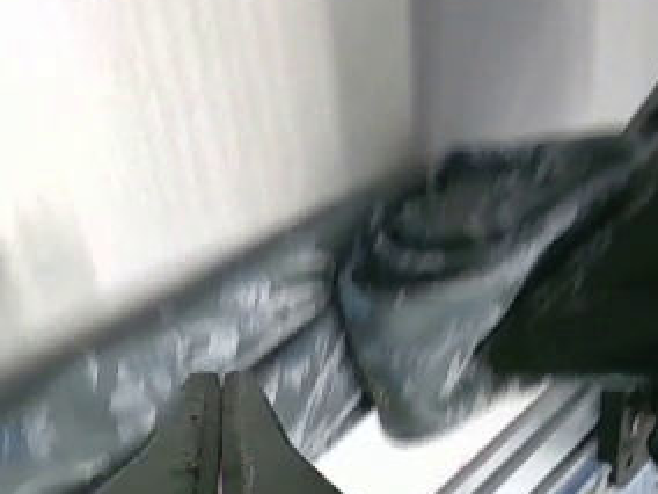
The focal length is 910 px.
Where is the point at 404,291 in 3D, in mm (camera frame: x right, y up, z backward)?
(17, -10, -216)

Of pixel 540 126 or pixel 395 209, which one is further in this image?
pixel 540 126

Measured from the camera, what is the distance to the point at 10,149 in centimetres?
15.1

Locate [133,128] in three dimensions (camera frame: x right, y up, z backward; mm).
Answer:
(-38, 23, -171)

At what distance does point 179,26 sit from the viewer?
17.3 centimetres

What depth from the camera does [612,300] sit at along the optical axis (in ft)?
0.702

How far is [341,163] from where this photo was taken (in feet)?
0.724

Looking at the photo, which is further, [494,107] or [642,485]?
[642,485]

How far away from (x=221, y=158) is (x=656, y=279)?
0.334ft

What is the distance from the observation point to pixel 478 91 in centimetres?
25.8

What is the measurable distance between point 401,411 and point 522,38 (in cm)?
11.4

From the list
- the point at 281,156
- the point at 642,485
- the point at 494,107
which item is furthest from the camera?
the point at 642,485

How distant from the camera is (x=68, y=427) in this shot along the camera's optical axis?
0.176m

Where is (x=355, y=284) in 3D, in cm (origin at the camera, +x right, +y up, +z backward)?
(0.6, -0.9, -22.5)

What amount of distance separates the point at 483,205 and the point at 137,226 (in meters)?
0.090

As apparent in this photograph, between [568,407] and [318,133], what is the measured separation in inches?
7.88

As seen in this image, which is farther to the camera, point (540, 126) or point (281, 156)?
point (540, 126)

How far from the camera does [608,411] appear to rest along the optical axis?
15.15 inches

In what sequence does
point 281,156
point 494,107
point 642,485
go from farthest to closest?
point 642,485 → point 494,107 → point 281,156

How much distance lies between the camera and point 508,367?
0.231m

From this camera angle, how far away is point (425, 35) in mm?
233

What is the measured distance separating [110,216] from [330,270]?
2.79 inches

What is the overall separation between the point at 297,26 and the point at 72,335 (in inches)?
3.25
